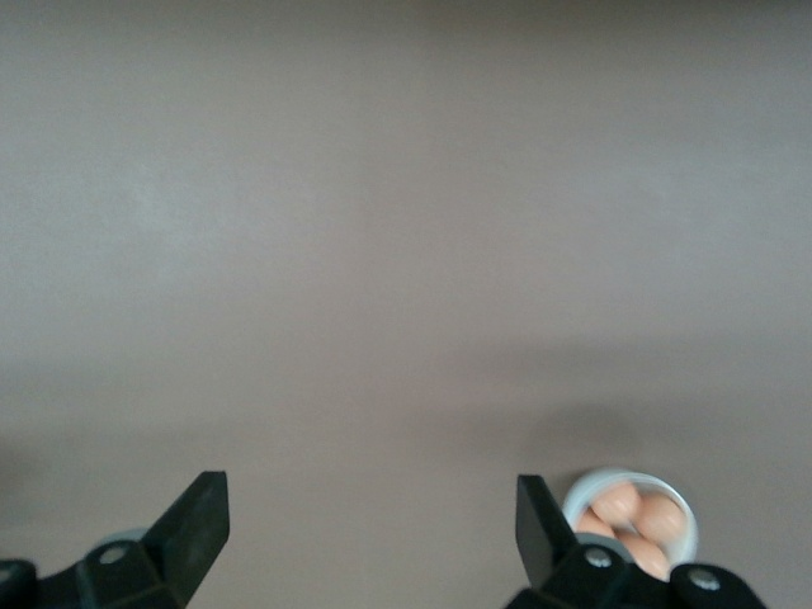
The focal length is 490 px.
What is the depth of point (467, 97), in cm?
44.7
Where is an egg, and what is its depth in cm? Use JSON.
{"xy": [615, 506], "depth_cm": 43.3}
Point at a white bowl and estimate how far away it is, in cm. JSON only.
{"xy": [680, 551], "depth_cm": 44.4}
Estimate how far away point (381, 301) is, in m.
0.459
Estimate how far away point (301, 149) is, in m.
0.445
